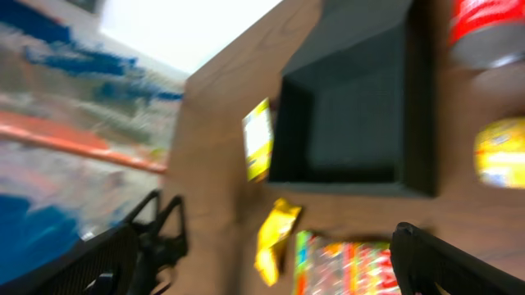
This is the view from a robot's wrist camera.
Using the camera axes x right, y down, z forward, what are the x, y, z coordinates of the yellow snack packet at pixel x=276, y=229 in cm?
(2.6, 13.3, 42.7)
